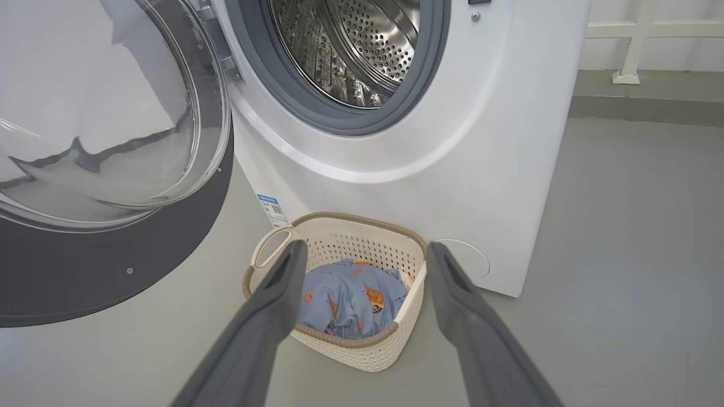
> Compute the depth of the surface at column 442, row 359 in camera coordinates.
45.9 cm
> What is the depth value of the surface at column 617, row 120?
87.4 cm
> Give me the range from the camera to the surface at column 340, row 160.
51.2 cm
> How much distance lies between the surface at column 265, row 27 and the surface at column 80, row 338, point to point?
73.0 cm
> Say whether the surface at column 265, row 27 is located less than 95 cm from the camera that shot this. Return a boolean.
True
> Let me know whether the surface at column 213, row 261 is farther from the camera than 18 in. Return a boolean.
True
